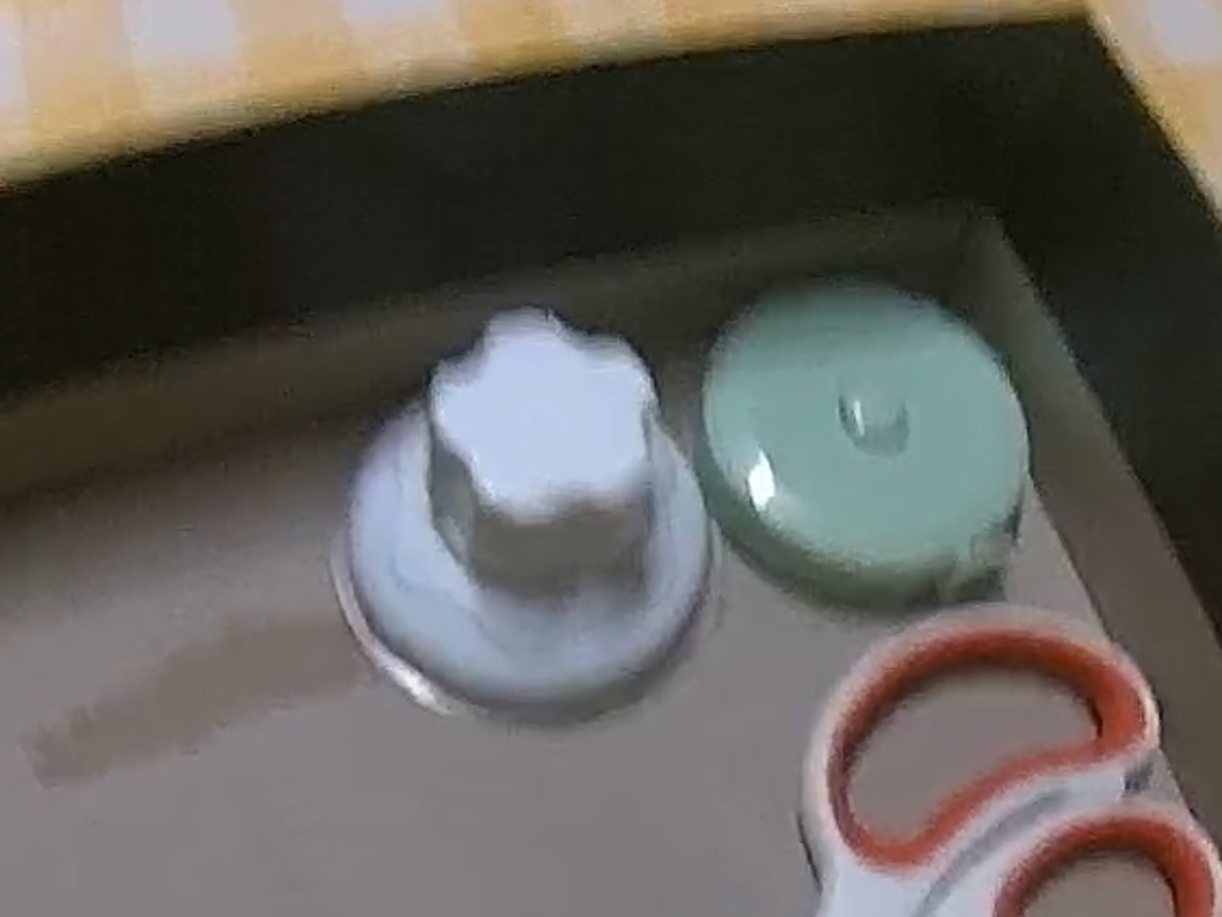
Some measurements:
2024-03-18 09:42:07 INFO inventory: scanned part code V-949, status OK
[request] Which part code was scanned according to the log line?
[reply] The scanned part code was V-949.
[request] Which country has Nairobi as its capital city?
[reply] Kenya
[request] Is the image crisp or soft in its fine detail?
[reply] The image is soft and somewhat blurry, with little fine detail.
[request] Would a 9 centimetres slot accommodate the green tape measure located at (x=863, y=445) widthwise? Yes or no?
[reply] yes
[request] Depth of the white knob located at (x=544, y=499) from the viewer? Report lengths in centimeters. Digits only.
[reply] 19.5
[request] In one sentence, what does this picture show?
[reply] A dark-sided box or tray on a yellow and white checked surface holds a white knob-like object with a scalloped top, a round green object with a small central dimple, and scissors with white and orange-red handles.
